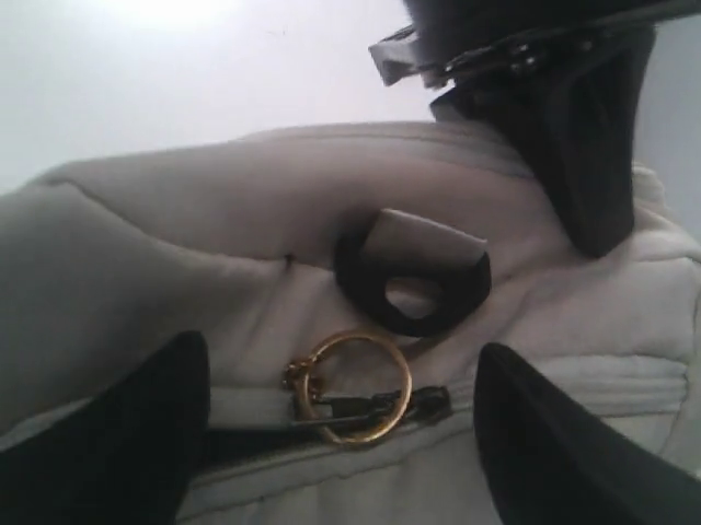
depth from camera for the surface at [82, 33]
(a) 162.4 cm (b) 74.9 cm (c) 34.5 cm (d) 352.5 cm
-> c
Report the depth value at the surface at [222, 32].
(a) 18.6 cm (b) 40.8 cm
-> b
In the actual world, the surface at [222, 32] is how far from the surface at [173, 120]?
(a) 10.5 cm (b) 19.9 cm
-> a
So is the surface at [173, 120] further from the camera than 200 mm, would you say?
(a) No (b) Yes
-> b
